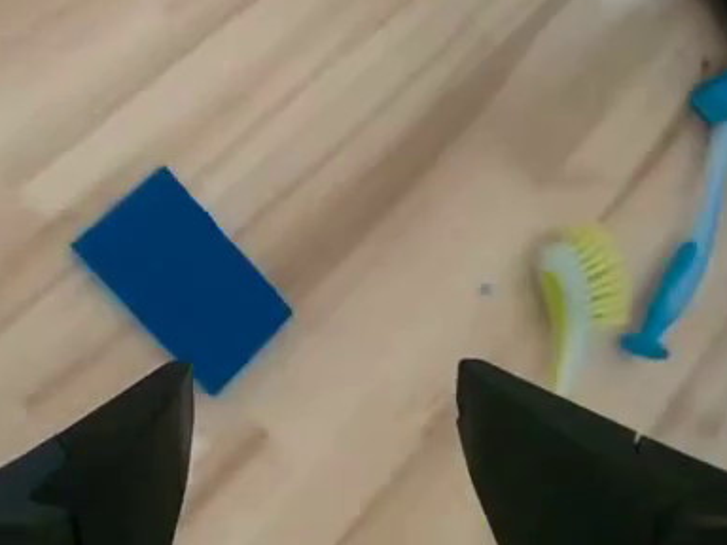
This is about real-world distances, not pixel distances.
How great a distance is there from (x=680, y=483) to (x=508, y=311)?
34.8cm

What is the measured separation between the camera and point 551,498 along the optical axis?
8.0 cm

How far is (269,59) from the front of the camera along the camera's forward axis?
350mm

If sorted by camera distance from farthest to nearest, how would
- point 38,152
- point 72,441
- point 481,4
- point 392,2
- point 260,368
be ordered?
point 481,4 → point 392,2 → point 260,368 → point 38,152 → point 72,441

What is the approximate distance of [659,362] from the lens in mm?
471

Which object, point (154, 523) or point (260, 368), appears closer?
point (154, 523)

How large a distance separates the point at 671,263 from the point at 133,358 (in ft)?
1.244

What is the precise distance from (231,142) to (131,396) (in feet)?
0.879

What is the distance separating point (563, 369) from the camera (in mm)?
408

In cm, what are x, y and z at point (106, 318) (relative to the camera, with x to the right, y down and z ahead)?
(-12.9, 2.3, 29.2)

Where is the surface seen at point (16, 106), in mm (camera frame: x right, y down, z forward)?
(-171, -82, 281)

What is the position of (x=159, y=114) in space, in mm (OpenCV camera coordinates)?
(-109, -84, 316)

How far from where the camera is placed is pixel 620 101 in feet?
1.578

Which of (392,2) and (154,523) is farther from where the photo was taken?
(392,2)

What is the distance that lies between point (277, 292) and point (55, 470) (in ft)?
0.890

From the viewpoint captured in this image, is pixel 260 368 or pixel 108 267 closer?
pixel 108 267

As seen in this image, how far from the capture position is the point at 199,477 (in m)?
0.306

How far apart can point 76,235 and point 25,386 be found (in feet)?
0.254

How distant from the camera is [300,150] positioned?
1.157 feet

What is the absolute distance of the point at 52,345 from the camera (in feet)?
0.913

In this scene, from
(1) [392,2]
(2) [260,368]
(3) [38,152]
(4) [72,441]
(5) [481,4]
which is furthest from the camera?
(5) [481,4]

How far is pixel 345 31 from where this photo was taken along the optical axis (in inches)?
14.80

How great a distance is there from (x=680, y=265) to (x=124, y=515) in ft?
1.549
